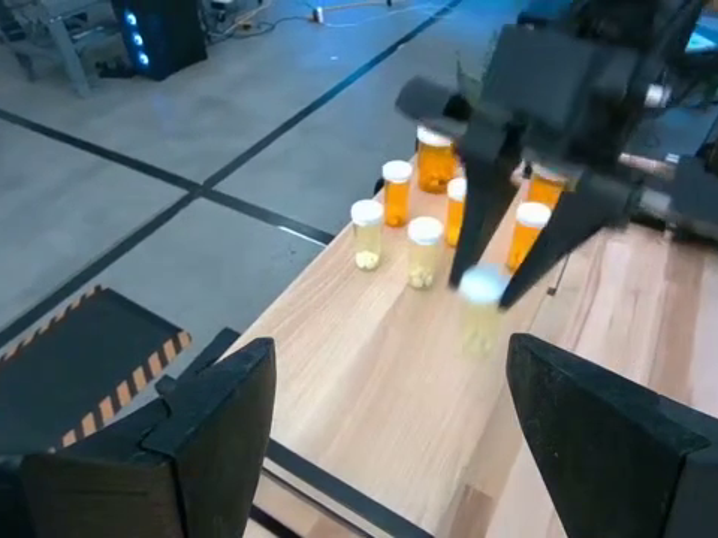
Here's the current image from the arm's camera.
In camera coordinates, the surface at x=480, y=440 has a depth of 0.32 metres.
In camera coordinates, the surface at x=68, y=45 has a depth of 2.83 metres.
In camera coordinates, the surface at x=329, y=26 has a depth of 3.81 metres.
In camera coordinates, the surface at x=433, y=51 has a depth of 3.36 metres.
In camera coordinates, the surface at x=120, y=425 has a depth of 0.06 metres.
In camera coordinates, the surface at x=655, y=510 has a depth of 0.06 metres.
